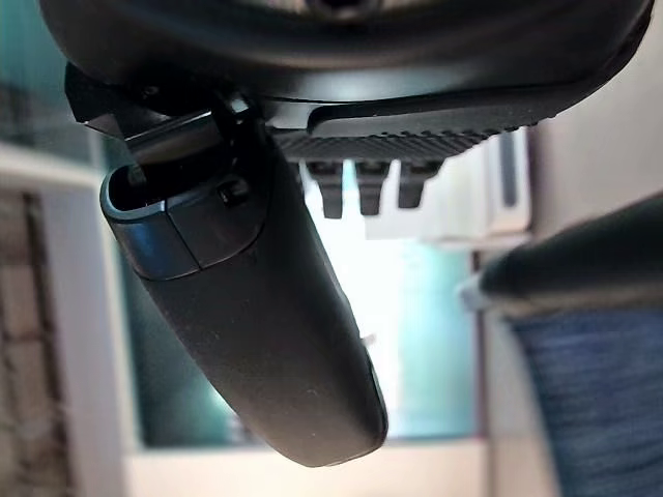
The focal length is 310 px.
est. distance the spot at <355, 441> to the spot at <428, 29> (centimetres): 9.0
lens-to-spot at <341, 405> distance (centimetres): 7.7
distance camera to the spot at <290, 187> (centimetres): 6.1
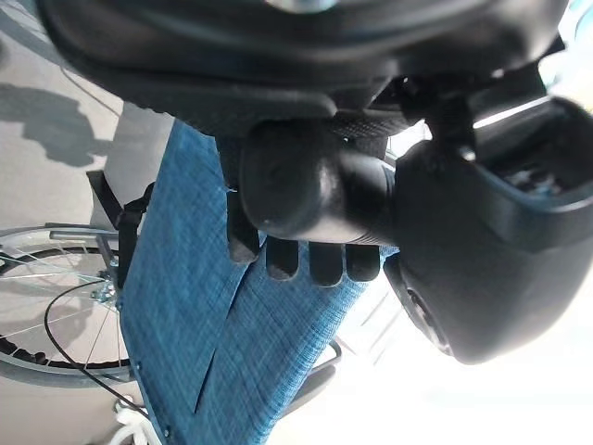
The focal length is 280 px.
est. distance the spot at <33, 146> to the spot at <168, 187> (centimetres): 51.7
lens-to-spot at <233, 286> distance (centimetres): 26.2
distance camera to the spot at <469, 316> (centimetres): 6.3
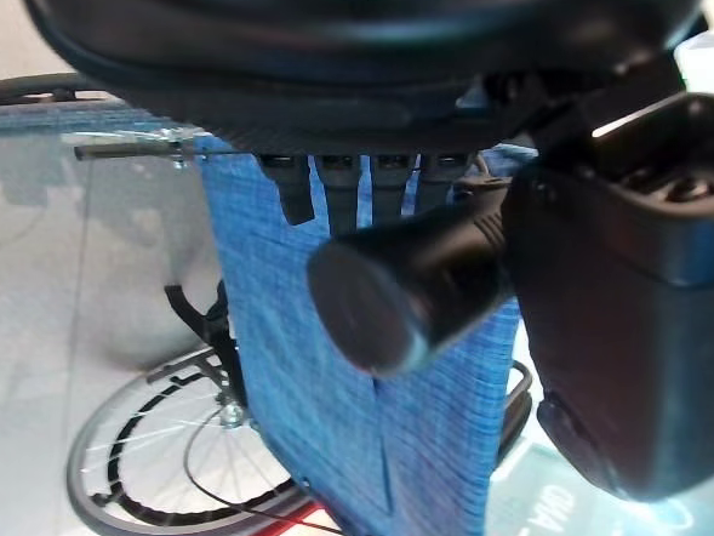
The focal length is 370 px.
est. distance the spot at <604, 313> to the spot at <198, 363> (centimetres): 89.0
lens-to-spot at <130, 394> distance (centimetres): 75.2
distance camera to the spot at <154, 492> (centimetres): 54.4
